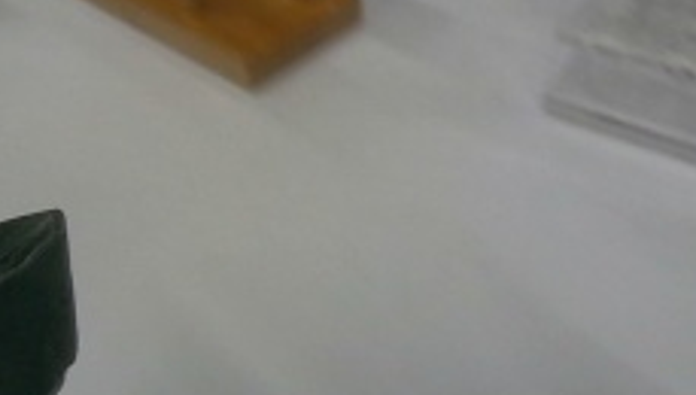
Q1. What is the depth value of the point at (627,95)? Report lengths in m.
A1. Looks like 0.226 meters.

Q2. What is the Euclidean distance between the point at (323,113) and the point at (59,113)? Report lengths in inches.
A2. Best guess: 4.1 inches.

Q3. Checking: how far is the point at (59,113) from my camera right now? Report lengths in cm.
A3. 25.4 centimeters from the camera.

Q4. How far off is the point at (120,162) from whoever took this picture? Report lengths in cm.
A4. 23.4 centimeters.

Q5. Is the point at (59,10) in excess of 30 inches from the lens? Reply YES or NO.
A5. NO

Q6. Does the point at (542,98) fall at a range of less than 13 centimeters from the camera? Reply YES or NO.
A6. NO

